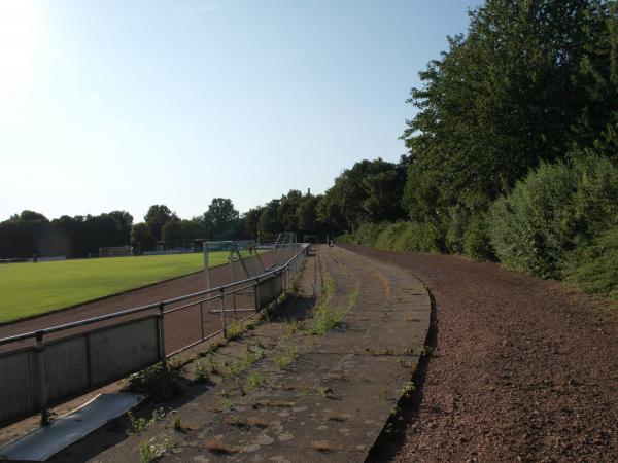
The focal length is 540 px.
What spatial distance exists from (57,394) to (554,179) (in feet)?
42.7

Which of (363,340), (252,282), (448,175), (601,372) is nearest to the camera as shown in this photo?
(601,372)

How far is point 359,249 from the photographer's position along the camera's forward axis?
54625 mm

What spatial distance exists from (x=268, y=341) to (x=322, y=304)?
14.9ft

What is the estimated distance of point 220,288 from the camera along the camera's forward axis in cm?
925

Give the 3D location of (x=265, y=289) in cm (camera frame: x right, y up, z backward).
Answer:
(-108, -143, -1327)

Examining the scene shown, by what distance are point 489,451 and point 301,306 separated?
10165mm

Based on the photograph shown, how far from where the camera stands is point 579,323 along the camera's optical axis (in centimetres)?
845

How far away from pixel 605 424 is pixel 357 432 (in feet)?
6.44

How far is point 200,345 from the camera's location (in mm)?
9523

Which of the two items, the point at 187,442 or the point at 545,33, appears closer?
the point at 187,442

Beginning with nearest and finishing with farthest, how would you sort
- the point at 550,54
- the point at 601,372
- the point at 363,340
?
the point at 601,372
the point at 363,340
the point at 550,54

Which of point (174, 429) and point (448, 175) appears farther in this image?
point (448, 175)

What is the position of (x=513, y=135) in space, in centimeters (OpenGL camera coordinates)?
(734, 346, -1933)

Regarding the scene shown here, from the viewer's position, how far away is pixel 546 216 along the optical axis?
46.9ft

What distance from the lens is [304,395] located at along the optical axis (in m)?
5.35

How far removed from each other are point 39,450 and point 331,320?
5.73 metres

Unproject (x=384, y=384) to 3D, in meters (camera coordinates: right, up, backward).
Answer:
(0.79, -1.59, -5.60)

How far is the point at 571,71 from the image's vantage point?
18.8m

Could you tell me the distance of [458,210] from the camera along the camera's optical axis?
29047 millimetres

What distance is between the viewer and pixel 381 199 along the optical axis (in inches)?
2505

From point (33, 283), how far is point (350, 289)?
2114 centimetres

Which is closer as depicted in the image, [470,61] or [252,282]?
[252,282]
